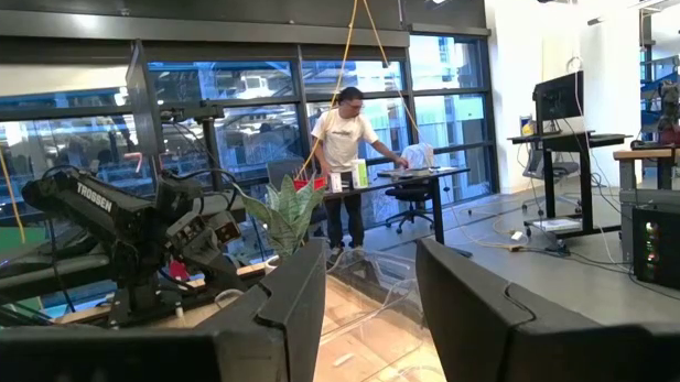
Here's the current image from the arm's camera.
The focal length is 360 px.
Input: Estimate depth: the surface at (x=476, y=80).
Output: 5.42 m.
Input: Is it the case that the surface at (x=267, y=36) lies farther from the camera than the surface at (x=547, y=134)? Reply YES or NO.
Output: YES.
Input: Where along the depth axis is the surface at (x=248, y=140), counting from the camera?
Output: 4.00 m.
